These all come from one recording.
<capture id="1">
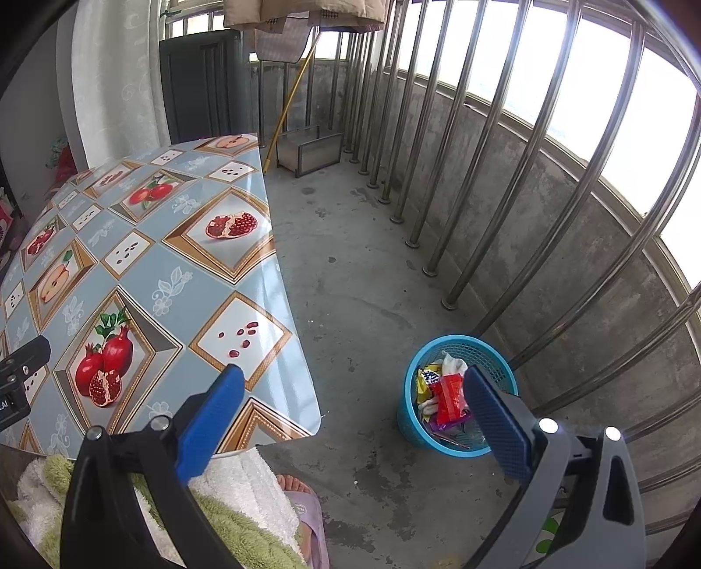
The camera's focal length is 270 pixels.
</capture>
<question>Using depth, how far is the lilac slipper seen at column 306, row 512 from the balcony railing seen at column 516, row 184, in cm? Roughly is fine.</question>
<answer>approximately 83 cm</answer>
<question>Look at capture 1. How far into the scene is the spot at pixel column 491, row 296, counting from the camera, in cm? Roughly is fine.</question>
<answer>approximately 82 cm</answer>
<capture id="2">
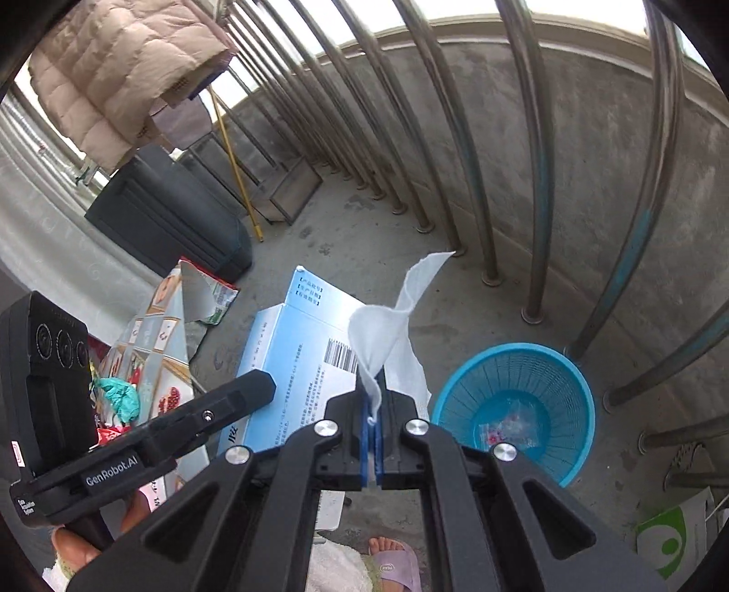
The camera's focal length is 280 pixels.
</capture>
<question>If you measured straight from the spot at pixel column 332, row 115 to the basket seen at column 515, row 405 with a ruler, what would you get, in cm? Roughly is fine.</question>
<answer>approximately 98 cm</answer>
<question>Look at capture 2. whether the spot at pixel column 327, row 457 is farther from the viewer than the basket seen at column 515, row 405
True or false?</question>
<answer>false</answer>
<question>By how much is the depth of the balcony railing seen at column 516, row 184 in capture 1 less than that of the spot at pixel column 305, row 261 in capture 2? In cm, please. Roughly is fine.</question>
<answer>59 cm</answer>
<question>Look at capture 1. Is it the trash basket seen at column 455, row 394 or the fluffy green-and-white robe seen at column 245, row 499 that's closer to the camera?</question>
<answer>the fluffy green-and-white robe</answer>
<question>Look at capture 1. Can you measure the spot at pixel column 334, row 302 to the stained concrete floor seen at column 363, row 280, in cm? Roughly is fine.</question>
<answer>approximately 13 cm</answer>
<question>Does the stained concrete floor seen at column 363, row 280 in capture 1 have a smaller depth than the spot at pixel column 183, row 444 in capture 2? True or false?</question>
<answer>false</answer>
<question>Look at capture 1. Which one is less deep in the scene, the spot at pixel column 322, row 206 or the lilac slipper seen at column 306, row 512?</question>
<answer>the lilac slipper seen at column 306, row 512</answer>
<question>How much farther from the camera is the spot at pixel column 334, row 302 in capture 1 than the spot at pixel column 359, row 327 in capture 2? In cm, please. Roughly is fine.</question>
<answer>71 cm</answer>
